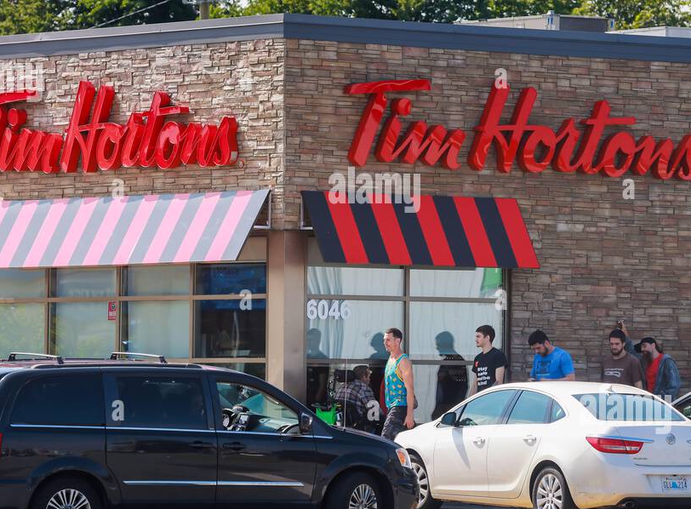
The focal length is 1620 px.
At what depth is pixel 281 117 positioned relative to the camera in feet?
69.5

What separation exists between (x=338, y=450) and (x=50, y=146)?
932 cm

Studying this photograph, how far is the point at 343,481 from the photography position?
581 inches

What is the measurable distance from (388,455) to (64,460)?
10.3 ft

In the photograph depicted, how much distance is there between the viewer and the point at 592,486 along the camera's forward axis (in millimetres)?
15409

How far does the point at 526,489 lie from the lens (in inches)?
638

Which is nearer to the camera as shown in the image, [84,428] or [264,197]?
[84,428]

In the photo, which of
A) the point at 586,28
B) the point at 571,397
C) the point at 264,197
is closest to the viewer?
the point at 571,397

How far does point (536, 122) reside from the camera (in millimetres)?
22322

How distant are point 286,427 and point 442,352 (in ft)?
25.1

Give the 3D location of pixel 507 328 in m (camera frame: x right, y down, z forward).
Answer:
(2.22, 1.02, 22.17)

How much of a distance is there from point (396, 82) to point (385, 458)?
7625mm

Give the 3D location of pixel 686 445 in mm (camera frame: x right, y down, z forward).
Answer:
(3300, 1850, 15661)

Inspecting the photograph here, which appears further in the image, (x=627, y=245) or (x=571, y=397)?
(x=627, y=245)

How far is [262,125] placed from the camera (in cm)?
2133

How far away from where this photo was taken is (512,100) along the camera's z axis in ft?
72.8

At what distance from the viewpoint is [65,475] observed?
1353 cm

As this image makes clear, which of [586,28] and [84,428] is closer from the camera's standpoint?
[84,428]

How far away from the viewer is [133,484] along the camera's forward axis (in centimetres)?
1380

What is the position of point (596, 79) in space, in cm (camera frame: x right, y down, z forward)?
(350, -244, 2255)

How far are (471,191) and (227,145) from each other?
11.2 ft

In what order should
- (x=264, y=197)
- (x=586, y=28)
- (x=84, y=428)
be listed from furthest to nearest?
(x=586, y=28)
(x=264, y=197)
(x=84, y=428)

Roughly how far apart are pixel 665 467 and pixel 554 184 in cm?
748
